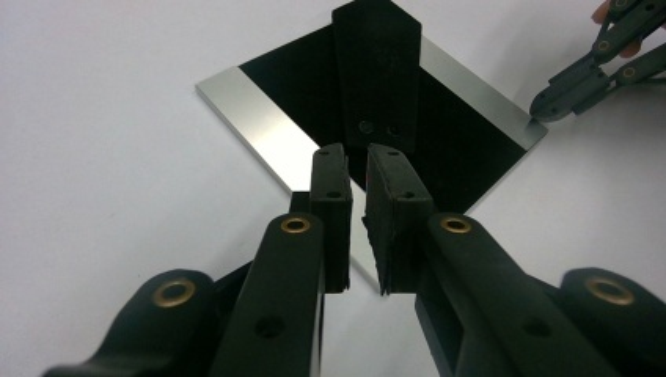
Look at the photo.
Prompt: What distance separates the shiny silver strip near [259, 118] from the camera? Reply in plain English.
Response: It's roughly 20.2 cm from the lens.

